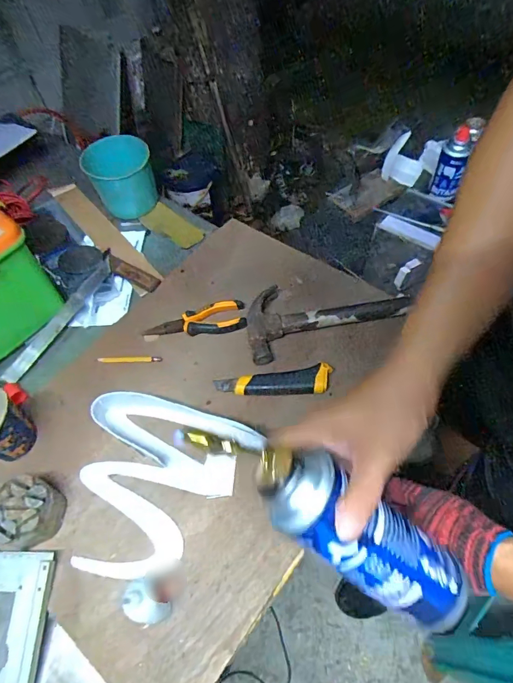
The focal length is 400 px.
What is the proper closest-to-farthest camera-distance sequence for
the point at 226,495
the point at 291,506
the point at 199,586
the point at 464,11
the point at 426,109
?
the point at 291,506 → the point at 199,586 → the point at 226,495 → the point at 464,11 → the point at 426,109

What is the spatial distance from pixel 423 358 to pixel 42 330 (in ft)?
1.91

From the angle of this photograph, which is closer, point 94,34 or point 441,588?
point 441,588

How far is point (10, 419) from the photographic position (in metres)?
0.50

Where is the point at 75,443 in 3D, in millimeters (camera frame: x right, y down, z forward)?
(-244, 138, 542)

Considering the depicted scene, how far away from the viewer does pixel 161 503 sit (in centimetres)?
49.4

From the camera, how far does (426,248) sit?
2.169ft

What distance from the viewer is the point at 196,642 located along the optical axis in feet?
1.37

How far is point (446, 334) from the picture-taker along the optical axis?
30.1cm

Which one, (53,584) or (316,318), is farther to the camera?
(316,318)

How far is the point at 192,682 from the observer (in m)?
0.40

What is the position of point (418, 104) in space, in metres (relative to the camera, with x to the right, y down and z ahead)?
(0.362, -0.530, 0.900)

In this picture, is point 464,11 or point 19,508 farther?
point 464,11

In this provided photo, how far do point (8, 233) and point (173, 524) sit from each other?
432mm

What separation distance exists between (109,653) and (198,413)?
26.5 centimetres

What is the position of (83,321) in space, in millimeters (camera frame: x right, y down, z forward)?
(-289, -34, 672)

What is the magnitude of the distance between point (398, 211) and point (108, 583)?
3.203ft

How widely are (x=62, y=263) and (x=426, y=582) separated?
0.72 m

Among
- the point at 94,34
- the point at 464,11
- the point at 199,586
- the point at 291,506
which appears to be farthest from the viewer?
the point at 94,34

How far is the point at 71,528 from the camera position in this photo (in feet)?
1.60

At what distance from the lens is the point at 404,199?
3.311 feet

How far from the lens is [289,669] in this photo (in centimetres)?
100.4

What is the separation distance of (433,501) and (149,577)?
12.52 inches
